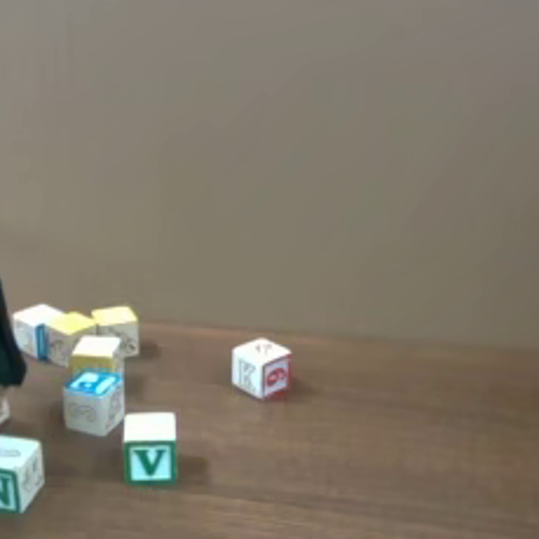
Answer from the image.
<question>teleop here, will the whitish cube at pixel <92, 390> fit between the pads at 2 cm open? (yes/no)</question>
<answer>no</answer>
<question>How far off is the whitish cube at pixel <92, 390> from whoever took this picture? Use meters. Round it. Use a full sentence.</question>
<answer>The range from the camera to the whitish cube at pixel <92, 390> is 0.48 m.</answer>
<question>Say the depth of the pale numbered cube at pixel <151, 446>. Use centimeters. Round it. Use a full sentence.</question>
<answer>In camera coordinates, the pale numbered cube at pixel <151, 446> has a depth of 43 cm.</answer>
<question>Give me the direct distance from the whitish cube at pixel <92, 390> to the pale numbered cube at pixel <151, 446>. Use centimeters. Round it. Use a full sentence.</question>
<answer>The distance from the whitish cube at pixel <92, 390> to the pale numbered cube at pixel <151, 446> is 7 cm.</answer>
